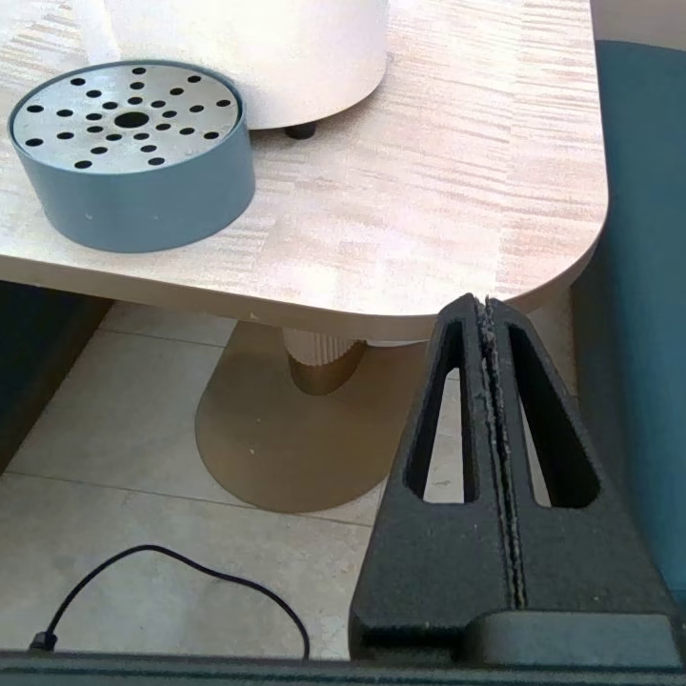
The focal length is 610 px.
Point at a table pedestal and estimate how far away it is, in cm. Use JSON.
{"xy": [295, 444], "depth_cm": 109.9}
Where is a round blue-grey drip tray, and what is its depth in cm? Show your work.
Location: (127, 130)
Opposite edges: (27, 175), (247, 135)
Size in the image = √((247 - 27)² + (175 - 135)²) = 224 px
True size ≈ 11.1 cm
Distance from the camera = focal length · true size / size in the image = 610 · 11.1 / 224 = 30.2 cm
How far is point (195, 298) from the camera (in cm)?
32.5
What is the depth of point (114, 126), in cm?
32.1
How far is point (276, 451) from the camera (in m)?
1.088
